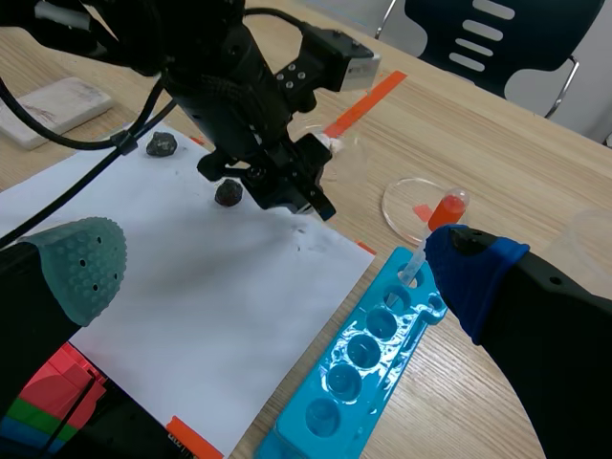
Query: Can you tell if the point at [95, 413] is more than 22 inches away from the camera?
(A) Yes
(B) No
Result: (B)
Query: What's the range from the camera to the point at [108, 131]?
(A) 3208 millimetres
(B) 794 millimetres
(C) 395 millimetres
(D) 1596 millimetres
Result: (C)
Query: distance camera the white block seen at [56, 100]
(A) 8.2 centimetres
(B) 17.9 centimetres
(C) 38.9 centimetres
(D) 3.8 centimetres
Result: (C)
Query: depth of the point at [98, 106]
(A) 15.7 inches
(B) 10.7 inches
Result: (A)
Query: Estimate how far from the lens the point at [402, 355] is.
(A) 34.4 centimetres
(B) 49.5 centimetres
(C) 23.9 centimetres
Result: (C)
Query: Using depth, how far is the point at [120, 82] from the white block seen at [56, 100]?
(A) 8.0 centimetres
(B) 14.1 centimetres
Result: (A)
